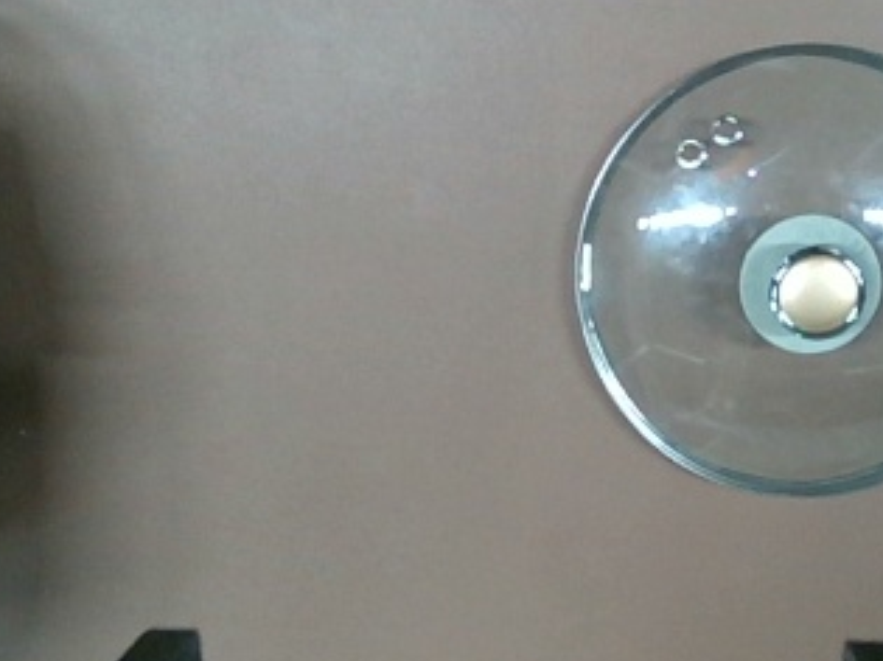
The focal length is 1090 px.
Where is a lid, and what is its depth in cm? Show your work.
Location: (811, 236)
Opposite edges: (807, 46), (807, 491)
Size in pixels = 491 - 46 = 445 px
Physical size: about 23.7 cm
Distance = focal length * physical size / size in pixels = 1090 * 23.7 / 445 = 58.1 cm
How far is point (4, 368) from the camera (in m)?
0.601
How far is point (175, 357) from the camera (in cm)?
59.6
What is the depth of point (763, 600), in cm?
60.4
